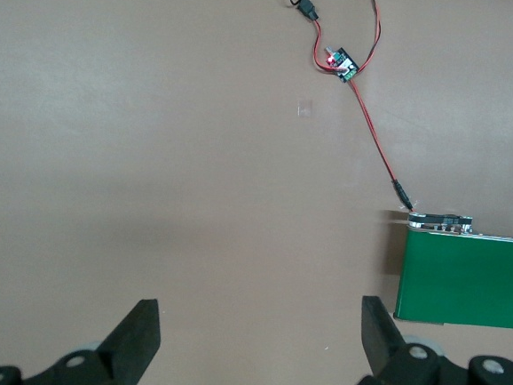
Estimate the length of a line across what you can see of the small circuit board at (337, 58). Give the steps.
Real span ~ 6.5 cm
Opposite edges: (328, 47), (352, 77)
Span in the image = sqrt((352 - 328)**2 + (77 - 47)**2) = 38 px
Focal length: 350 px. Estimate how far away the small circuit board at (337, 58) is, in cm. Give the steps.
Depth = focal length * real span / span in the image = 350 * 6.5 / 38 = 59.9 cm
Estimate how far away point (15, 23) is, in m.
0.55
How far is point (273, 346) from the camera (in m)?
0.63
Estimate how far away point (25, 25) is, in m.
0.55
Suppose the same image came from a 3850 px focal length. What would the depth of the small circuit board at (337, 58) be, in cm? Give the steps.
Depth = focal length * real span / span in the image = 3850 * 6.5 / 38 = 658.6 cm
